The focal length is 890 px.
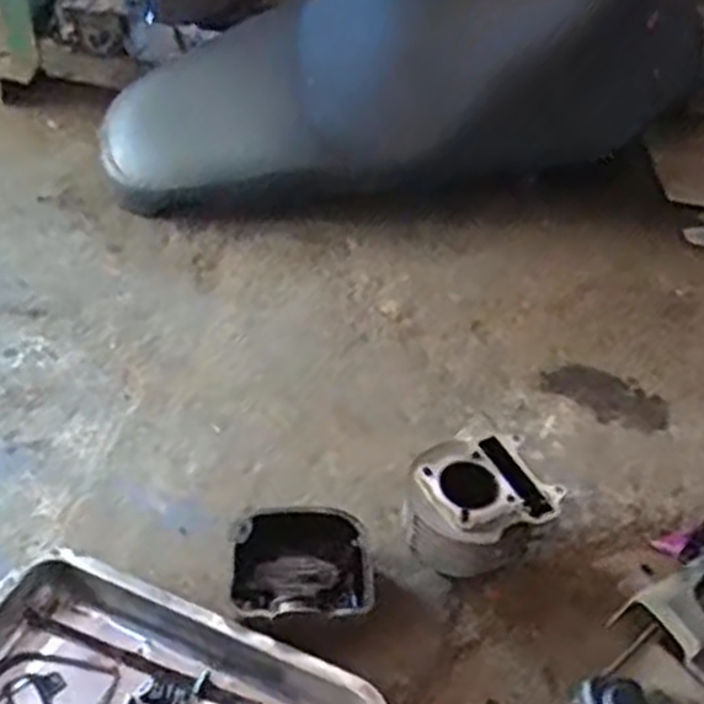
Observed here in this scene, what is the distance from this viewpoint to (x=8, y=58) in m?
1.33

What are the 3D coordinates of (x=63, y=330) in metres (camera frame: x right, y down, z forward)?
(-0.337, -0.025, 1.023)

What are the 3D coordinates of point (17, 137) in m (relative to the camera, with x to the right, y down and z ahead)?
(-0.481, -0.309, 1.277)

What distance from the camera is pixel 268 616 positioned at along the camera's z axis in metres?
0.72

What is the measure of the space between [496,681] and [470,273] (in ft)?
1.73

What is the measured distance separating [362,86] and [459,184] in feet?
0.62

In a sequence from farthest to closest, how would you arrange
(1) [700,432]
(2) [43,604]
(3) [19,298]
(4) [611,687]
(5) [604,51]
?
(5) [604,51]
(3) [19,298]
(1) [700,432]
(2) [43,604]
(4) [611,687]

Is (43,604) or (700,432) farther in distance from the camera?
(700,432)

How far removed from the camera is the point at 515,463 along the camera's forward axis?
78.4 centimetres

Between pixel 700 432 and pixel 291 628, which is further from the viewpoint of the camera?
pixel 700 432

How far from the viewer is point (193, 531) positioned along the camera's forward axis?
0.83m

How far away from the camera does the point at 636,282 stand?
111.5 centimetres

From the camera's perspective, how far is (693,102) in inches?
52.60

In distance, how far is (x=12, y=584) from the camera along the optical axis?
743 millimetres

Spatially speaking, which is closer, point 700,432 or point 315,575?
point 315,575

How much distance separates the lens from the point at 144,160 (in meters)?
1.15

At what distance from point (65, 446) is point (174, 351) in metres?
0.17

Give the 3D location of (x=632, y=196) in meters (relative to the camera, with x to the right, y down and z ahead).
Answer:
(0.369, -0.204, 1.233)

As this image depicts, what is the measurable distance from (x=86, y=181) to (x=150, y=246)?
176mm

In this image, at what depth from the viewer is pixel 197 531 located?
833 mm

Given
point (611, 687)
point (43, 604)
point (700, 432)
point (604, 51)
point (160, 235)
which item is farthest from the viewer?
point (604, 51)

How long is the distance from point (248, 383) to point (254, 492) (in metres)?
0.14

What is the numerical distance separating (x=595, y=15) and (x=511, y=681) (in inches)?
37.75
